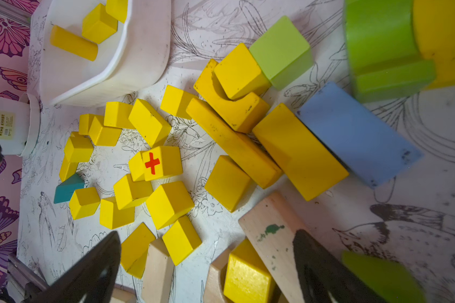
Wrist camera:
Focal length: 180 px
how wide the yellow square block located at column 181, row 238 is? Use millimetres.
34 mm
